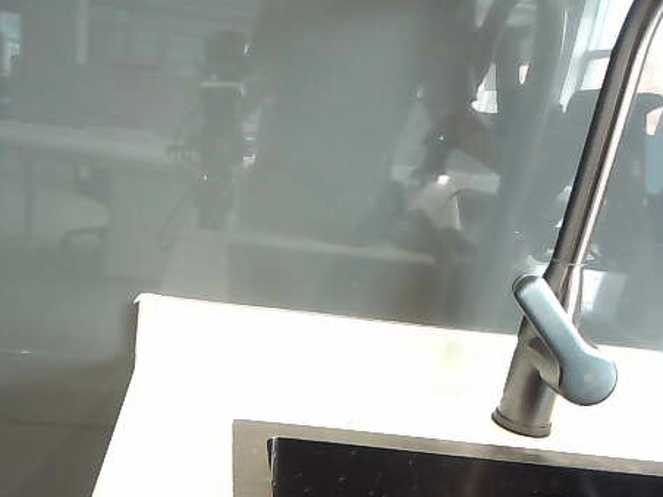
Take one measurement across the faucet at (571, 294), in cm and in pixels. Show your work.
True span: about 29.5 cm
Opposite edges: (547, 434), (615, 44)
Span in the image = sqrt((615 - 547)^2 + (434 - 44)^2) = 396 px
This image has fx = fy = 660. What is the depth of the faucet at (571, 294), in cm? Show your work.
Distance = focal length * true span / span in the image = 660 * 29.5 / 396 = 49.2 cm
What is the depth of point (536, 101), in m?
0.551
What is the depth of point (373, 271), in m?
0.597
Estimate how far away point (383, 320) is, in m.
0.612
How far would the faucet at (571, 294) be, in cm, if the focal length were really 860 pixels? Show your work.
Distance = focal length * true span / span in the image = 860 * 29.5 / 396 = 64.1 cm
